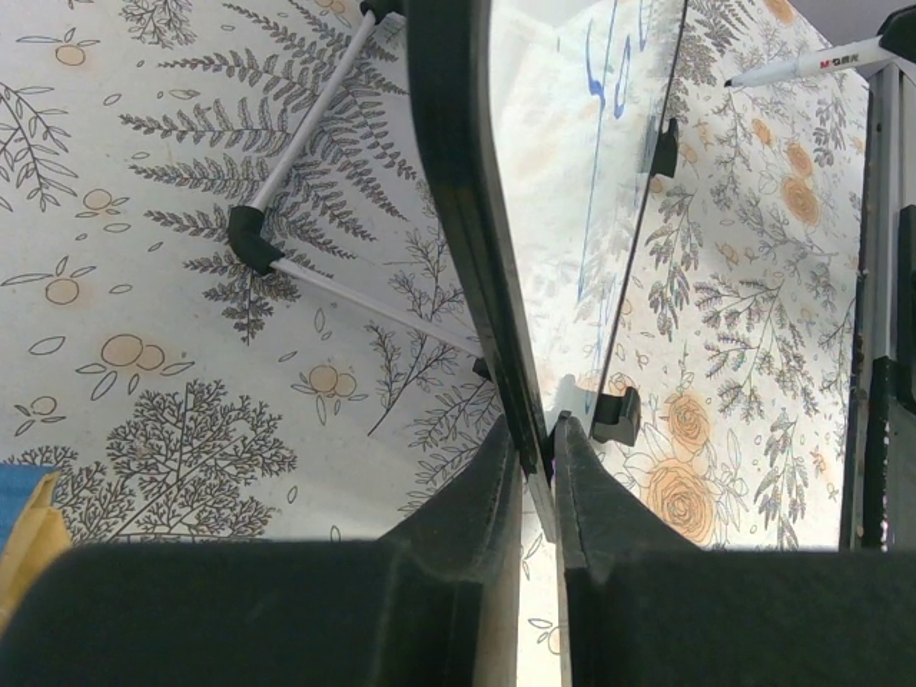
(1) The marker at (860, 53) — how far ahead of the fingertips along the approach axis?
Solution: 18.4 centimeters
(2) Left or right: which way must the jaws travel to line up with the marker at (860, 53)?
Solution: right
